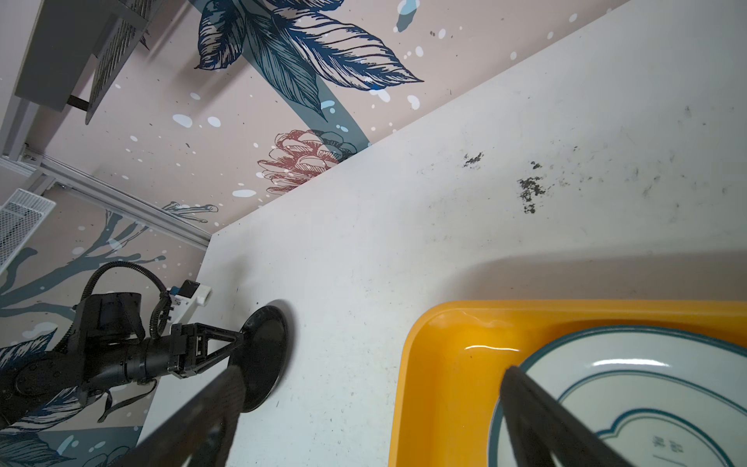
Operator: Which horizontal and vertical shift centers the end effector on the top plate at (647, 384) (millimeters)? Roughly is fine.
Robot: Shift it 169 millimeters right and 63 millimeters down.
